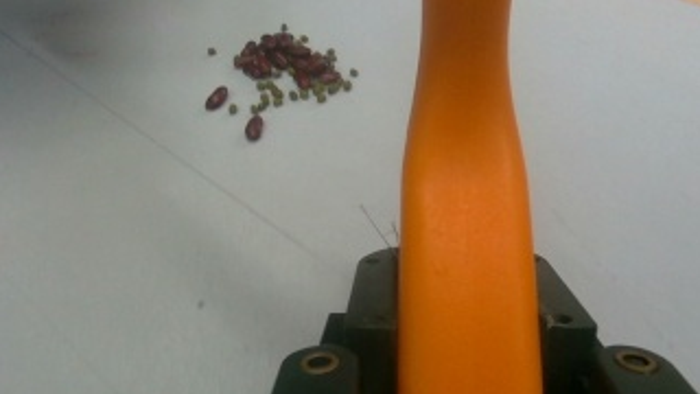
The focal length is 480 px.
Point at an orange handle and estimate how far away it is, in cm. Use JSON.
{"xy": [469, 373], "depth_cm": 7.4}
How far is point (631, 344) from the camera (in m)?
0.190
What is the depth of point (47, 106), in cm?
26.4
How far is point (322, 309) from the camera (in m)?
0.198
